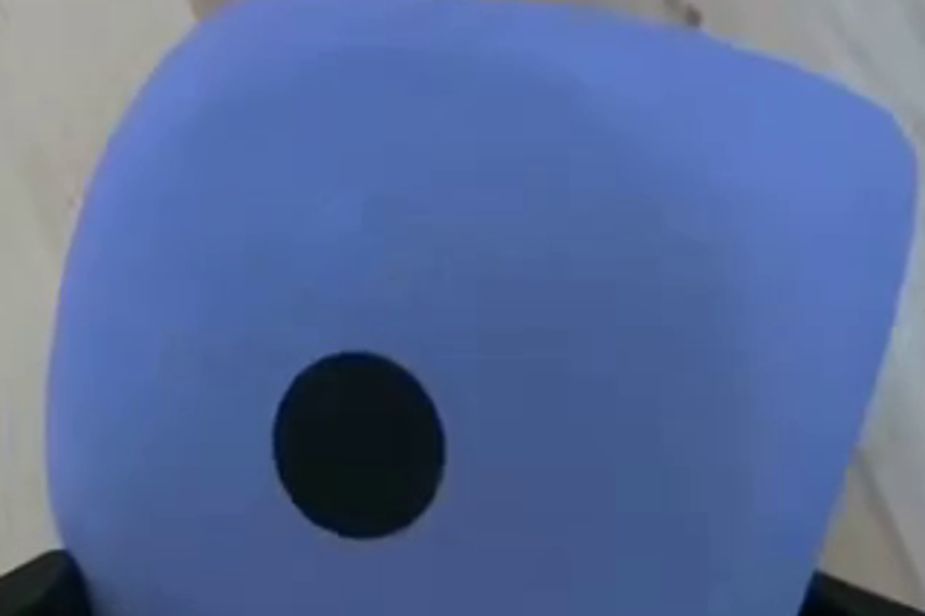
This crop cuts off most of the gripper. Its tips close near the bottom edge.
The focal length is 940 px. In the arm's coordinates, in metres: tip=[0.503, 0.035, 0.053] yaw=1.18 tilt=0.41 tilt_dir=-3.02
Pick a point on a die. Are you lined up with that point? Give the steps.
Die: pixel (472, 400)
Where the gripper would land: (428, 595)
Error right in the picture ≈ 0.006 m
Error up in the picture ≈ 0.022 m
Picture right, in the arm's axes = (cos(yaw), sin(yaw)) = (cos(1.18), sin(1.18)) = (0.381, 0.925)
Picture up, in the arm's axes = (-sin(yaw), cos(yaw)) = (-0.925, 0.381)
Move = error right * picture right + error up * picture up = 0.006 * (0.381, 0.925) + 0.022 * (-0.925, 0.381) = (-0.018, 0.014) m
Target = tip + move = (0.503, 0.035) + (-0.018, 0.014) = (0.485, 0.049) m
Distance to move = sqrt((-0.018)^2 + 0.014^2) = 0.023 m
Lined up (within 0.02 m)? 0.023 >= 0.02, so no
